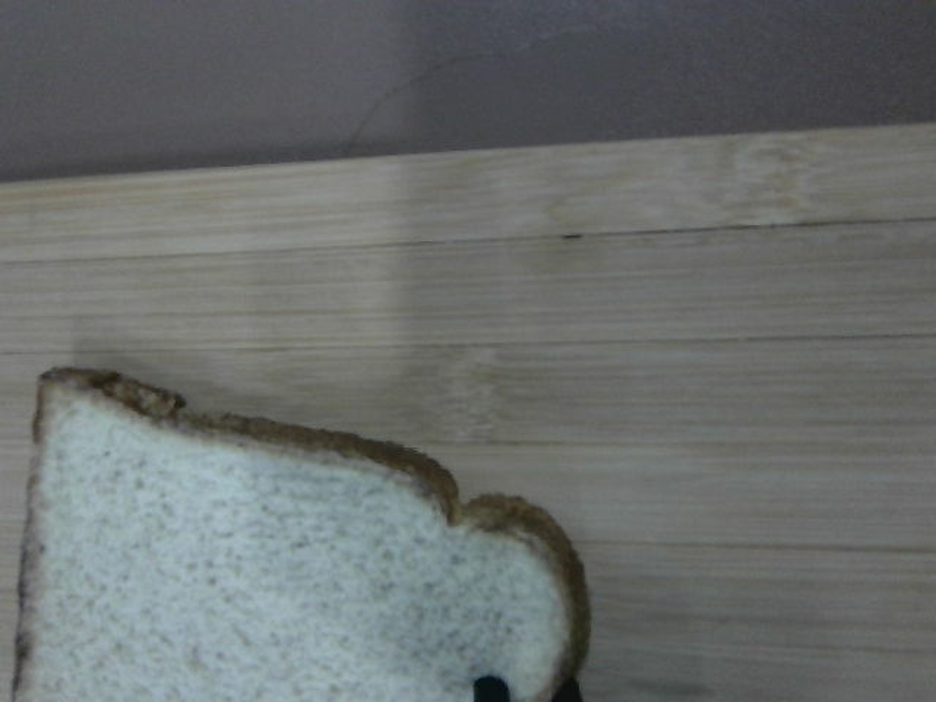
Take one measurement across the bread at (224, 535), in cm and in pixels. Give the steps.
True size ≈ 12.0 cm
Edges: (25, 535), (565, 535)
Size in the image = 565 − 25 = 540 px
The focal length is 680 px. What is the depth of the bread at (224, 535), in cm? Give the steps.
Distance from the camera = focal length × true size ÷ size in the image = 680 × 12.0 ÷ 540 = 15.1 cm
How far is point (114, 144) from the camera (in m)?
0.176
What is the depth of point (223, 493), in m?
0.144
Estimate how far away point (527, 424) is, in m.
0.150
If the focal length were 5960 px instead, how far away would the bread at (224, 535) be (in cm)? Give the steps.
Distance from the camera = focal length × true size ÷ size in the image = 5960 × 12.0 ÷ 540 = 132.4 cm
